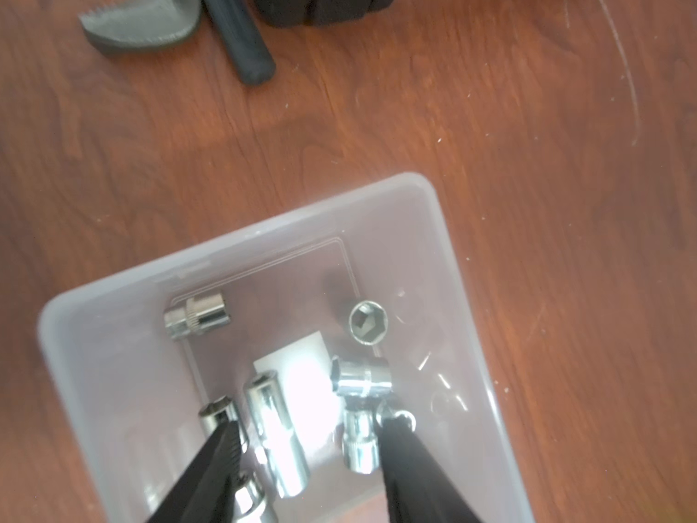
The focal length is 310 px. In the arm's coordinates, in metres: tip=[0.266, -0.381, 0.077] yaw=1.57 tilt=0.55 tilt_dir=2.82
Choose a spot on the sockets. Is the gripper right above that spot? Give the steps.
Sockets: pixel (275, 425)
Where the gripper would land: (291, 367)
Gap right in the image ≈ -0.009 m
Gap up in the image ≈ -0.022 m
Image right, in the arm's axes = (cos(yaw), sin(yaw)) = (cos(1.57), sin(1.57)) = (0.001, 1.000)
Image up, in the arm's axes = (-sin(yaw), cos(yaw)) = (-1.000, 0.001)
Move = gap right × image right + gap up × image up = -0.009 × (0.001, 1.000) + (-0.022) × (-1.000, 0.001) = (0.022, -0.009) m
Target = tip + move = (0.266, -0.381) + (0.022, -0.009) = (0.288, -0.390) m
Length of the move = √(0.022² + (-0.009)²) = 0.024 m
Lined up (within 0.02 m)? 0.024 ≥ 0.02, so no
